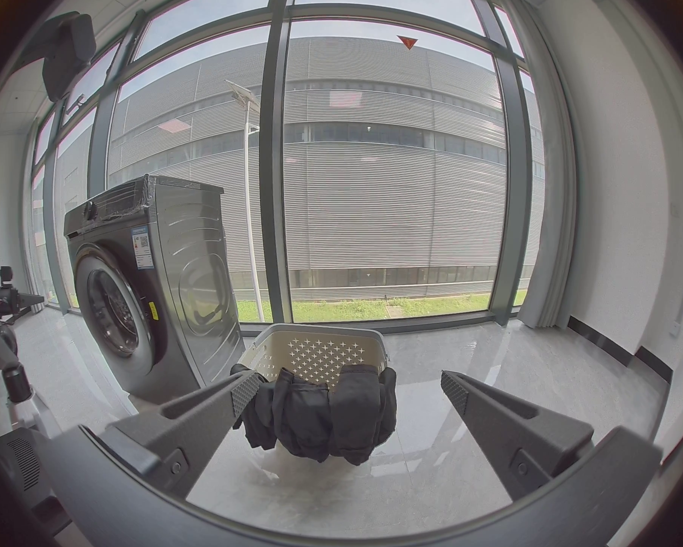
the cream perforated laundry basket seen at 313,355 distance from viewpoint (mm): 640
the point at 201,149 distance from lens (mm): 851
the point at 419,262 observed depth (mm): 1122
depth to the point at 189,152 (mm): 848
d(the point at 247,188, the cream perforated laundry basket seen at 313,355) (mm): 890
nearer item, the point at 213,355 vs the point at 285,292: point at 213,355
